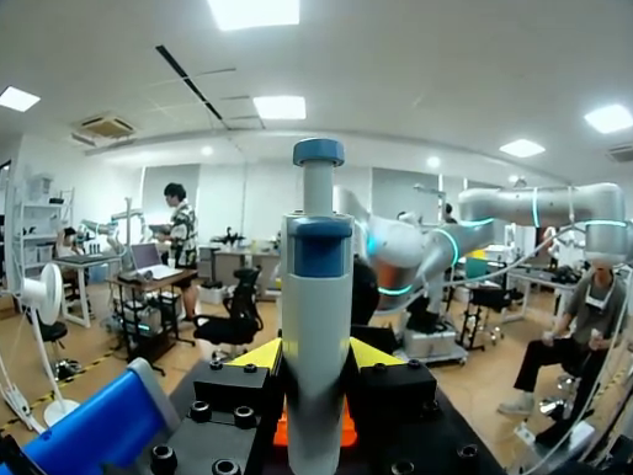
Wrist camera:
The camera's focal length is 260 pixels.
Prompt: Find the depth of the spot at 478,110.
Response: 7.8 feet.

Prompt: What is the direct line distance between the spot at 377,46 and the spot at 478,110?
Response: 5.2 feet.

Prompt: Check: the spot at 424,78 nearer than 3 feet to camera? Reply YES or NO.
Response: NO.

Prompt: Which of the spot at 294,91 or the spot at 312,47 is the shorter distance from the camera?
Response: The spot at 312,47.

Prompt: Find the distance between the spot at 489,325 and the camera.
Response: 9.2 feet.

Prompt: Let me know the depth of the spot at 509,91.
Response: 5.8 feet.

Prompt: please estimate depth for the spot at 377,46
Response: 5.4 feet.

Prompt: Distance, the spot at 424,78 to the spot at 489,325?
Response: 10.1 feet.

